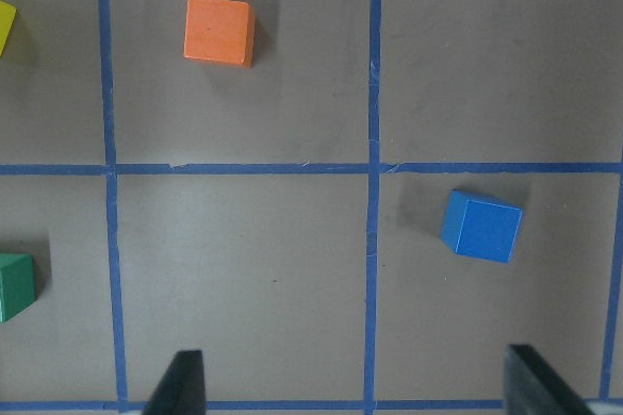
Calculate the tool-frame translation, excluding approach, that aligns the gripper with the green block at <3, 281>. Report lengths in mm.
Left by 283 mm, down by 60 mm.
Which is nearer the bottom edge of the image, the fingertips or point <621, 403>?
Point <621, 403>.
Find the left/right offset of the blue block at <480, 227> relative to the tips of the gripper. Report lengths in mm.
Right by 129 mm.
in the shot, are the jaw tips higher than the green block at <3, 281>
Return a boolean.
False.
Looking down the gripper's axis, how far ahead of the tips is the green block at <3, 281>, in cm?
26.3 cm.
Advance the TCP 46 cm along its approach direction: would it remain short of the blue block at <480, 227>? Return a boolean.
False
